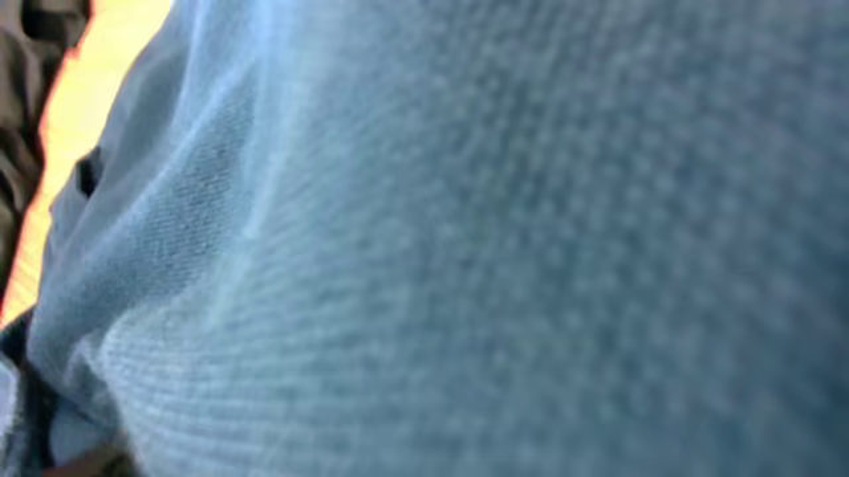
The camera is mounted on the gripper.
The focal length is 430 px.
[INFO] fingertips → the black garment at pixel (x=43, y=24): 16.8 inches
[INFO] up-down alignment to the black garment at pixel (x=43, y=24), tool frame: 3.3 inches up
